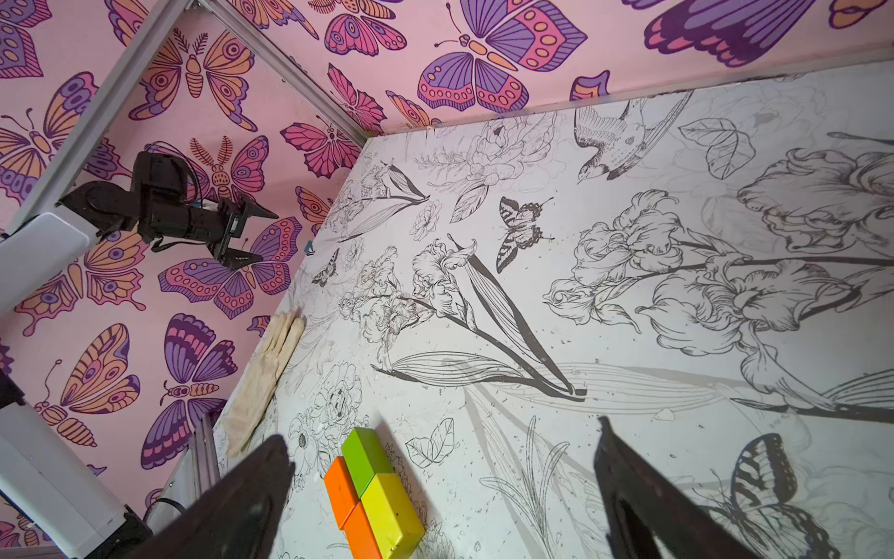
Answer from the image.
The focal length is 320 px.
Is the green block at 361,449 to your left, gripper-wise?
Yep.
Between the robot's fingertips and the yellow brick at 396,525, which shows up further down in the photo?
The yellow brick at 396,525.
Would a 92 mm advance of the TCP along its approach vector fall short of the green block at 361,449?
Yep.
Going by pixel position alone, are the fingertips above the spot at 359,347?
Nope.
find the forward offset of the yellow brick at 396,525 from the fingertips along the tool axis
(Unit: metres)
0.092 m.
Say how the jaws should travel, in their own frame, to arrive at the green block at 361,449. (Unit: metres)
Left: 0.084 m, down: 0.220 m, forward: 0.161 m.
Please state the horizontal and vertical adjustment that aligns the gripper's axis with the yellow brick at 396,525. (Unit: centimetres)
Left: 3.8 cm, down: 21.9 cm.
